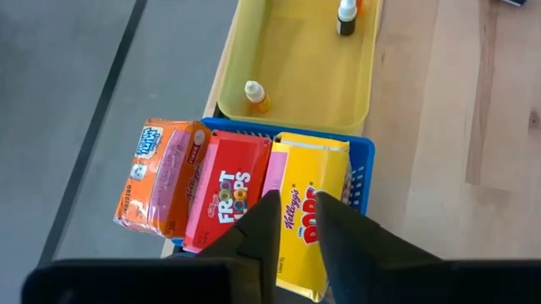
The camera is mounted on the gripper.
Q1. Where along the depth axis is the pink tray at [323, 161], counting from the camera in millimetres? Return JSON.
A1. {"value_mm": null}

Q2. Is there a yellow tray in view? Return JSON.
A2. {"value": true}

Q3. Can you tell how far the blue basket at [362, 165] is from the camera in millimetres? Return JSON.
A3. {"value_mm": 216}

